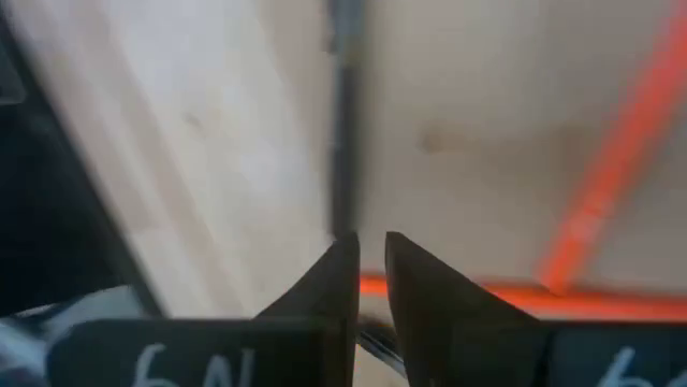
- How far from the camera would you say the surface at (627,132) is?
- 3.9 in
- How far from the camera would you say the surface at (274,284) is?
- 7.6 in
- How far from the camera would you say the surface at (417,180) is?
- 5.2 in
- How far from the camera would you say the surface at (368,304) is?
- 6.7 in
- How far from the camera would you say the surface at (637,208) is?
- 4.1 in
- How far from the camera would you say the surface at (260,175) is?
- 6.6 in
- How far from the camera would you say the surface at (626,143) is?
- 3.9 in
